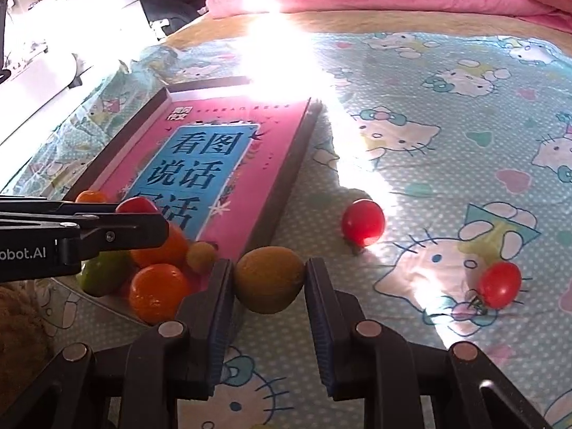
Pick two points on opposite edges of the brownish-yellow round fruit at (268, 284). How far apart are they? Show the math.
Real size ≈ 2.5 cm
Edges: (268, 246), (268, 314)
Size in the image = 314 − 246 = 68 px
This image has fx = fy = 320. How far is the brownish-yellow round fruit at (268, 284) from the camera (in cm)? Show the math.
Depth = focal length × real size / size in the image = 320 × 2.5 / 68 = 11.8 cm
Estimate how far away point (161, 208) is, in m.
0.285
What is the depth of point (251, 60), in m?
0.513
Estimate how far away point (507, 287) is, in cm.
14.9
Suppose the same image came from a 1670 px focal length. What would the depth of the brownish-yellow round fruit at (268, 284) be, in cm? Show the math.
Depth = focal length × real size / size in the image = 1670 × 2.5 / 68 = 61.4 cm
